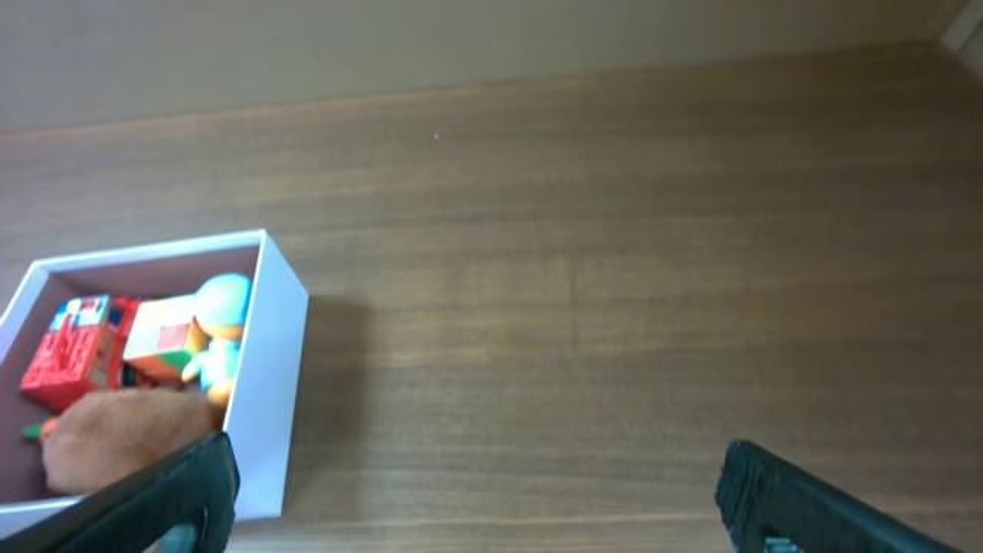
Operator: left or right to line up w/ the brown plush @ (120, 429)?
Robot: The brown plush @ (120, 429)? left.
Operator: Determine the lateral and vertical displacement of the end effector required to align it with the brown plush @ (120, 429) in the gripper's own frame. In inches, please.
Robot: You'd move 9.0 inches left and 5.6 inches down.
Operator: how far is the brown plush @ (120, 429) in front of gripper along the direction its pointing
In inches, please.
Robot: 6.5 inches along the approach axis.
